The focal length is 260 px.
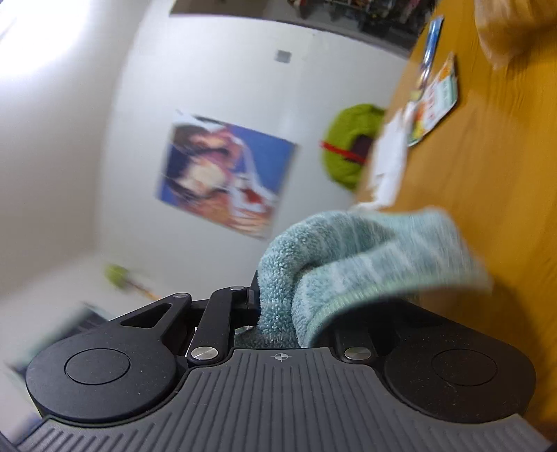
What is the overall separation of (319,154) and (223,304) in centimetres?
181.0

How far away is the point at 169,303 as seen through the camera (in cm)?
8.2

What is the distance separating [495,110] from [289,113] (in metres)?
1.725

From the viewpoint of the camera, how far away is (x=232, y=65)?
1727 mm

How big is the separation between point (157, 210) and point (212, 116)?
92.6 centimetres

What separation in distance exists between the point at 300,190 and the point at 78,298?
7.044ft

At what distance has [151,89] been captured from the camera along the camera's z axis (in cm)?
182.7

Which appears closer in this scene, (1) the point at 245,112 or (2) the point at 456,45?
(2) the point at 456,45

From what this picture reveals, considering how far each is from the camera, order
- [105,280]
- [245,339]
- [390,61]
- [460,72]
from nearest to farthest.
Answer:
[245,339] → [460,72] → [390,61] → [105,280]

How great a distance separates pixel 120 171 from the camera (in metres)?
2.030

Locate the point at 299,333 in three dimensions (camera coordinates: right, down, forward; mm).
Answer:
(5, 37, 81)

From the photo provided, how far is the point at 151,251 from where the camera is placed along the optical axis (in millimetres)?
2164

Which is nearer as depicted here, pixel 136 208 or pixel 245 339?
pixel 245 339

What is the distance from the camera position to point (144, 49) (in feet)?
5.686

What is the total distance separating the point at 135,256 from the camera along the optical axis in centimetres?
220.4

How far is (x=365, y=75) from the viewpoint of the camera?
1623mm

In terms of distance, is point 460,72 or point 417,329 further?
point 460,72

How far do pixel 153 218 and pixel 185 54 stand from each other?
145.3 cm

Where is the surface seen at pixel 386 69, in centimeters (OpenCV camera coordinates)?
(75.5, -113.5, 158.8)

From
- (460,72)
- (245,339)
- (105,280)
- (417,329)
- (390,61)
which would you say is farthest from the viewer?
(105,280)

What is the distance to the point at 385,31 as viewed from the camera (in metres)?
2.939

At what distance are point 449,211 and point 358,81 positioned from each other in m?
1.760

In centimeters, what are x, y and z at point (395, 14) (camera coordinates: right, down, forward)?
(154.3, -287.9, 248.6)
